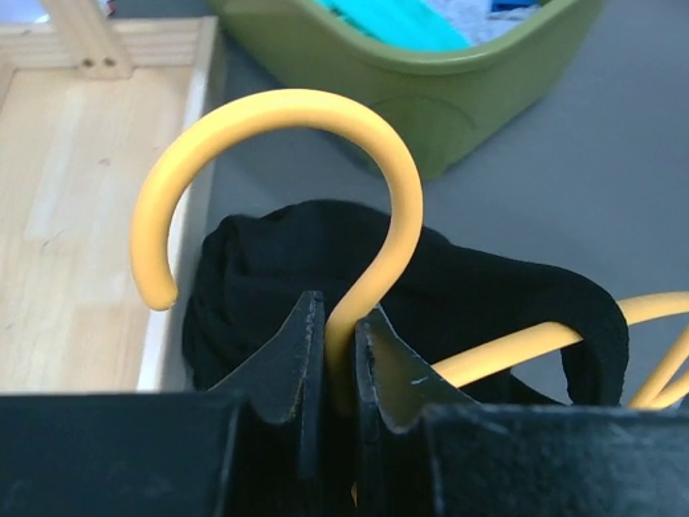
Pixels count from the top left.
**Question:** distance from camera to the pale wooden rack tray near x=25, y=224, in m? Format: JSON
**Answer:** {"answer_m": 0.443}

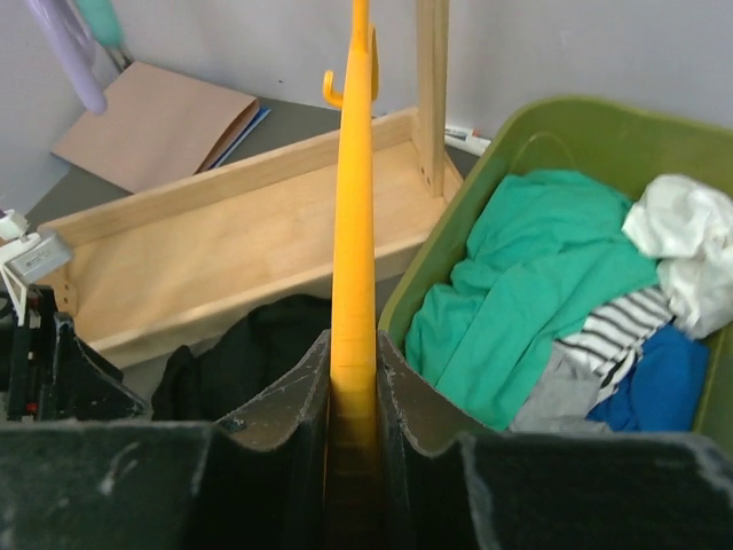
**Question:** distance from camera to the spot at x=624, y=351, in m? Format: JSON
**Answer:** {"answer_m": 0.404}

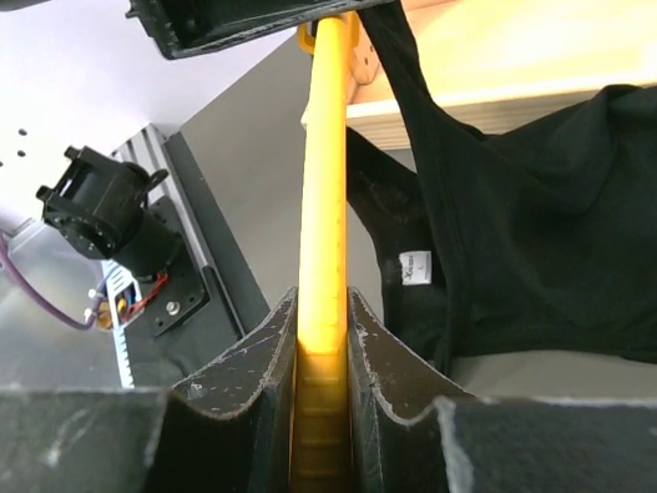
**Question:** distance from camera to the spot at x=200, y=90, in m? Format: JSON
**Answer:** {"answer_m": 0.778}

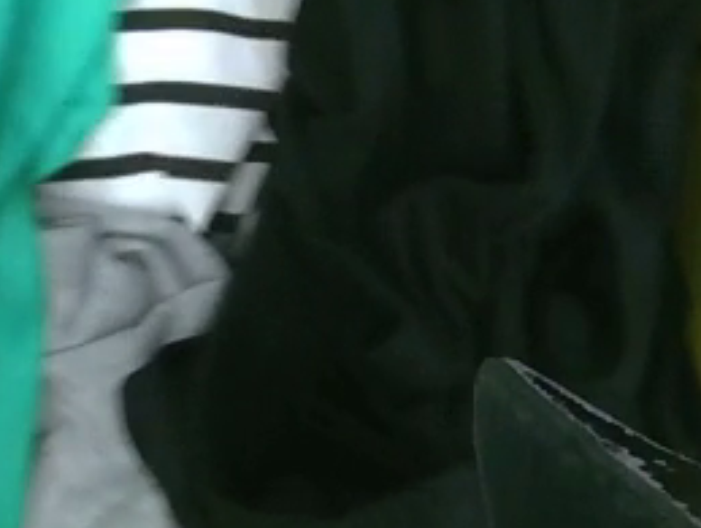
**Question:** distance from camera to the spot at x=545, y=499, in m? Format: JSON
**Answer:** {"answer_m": 0.123}

